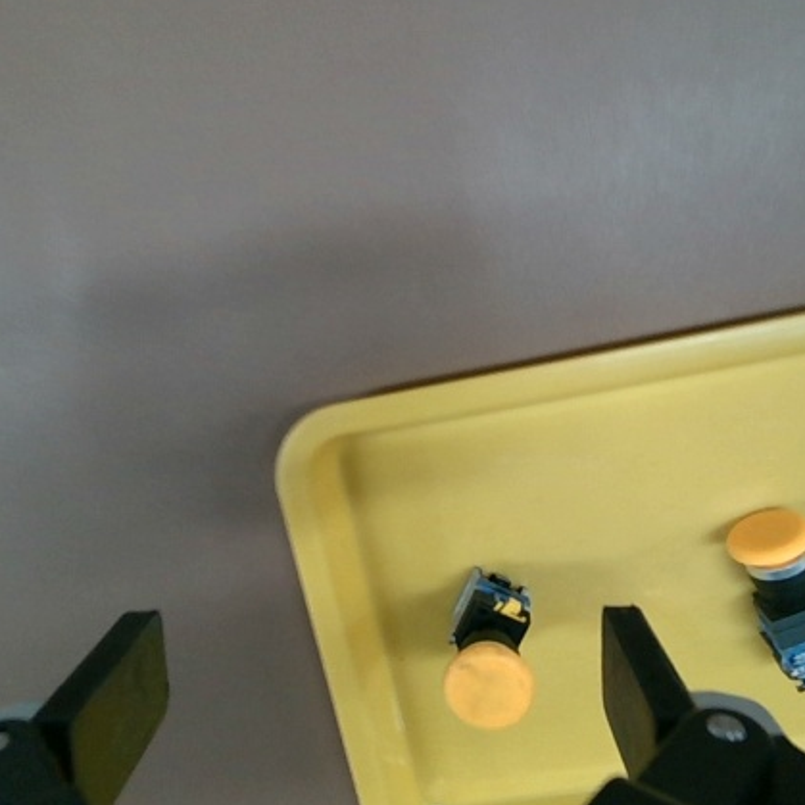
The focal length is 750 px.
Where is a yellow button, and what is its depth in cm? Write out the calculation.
Pixel: (490, 683)
Opposite edges: (457, 654), (521, 718)
Size in pixels = sqrt((521 - 457)^2 + (718 - 654)^2) = 91 px
Actual size: about 3.8 cm
Depth = focal length * actual size / size in pixels = 750 * 3.8 / 91 = 31.3 cm
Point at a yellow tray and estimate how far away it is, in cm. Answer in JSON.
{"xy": [588, 477], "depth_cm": 36.8}
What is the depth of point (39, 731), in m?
0.110
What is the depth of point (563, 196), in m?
0.344
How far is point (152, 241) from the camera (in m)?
0.363
